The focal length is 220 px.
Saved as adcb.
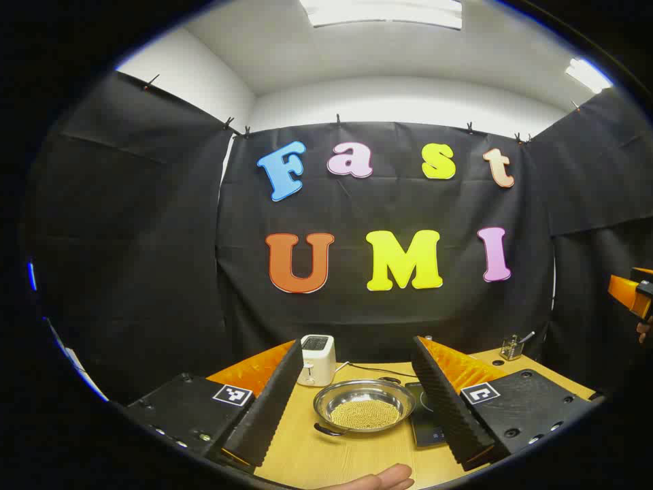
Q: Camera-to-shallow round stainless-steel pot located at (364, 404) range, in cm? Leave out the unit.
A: 46.4
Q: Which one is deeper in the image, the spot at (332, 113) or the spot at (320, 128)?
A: spot at (332, 113)
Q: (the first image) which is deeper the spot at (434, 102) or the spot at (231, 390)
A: spot at (434, 102)
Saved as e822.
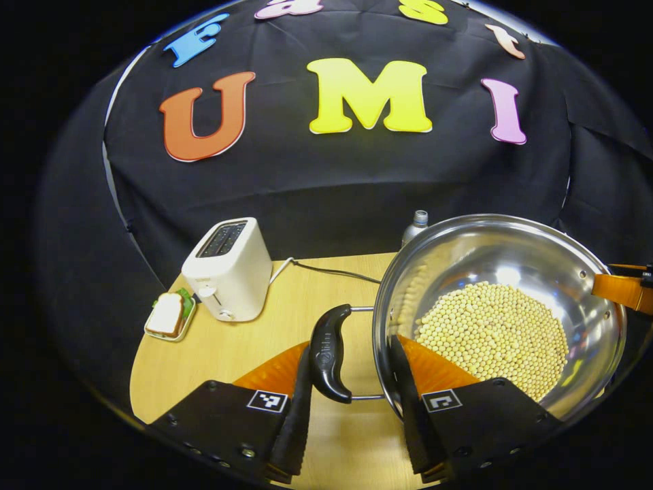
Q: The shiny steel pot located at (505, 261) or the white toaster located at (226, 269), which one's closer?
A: shiny steel pot
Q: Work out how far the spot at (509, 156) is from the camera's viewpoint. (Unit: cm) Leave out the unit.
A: 45.7
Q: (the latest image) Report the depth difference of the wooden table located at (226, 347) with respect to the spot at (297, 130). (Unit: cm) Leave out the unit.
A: -14.9
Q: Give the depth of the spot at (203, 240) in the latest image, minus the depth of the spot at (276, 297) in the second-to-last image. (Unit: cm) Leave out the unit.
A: -52.3
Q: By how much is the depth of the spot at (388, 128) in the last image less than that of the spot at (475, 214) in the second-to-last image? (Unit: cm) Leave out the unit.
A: 35.4
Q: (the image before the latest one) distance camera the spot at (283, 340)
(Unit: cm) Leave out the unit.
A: 90.5
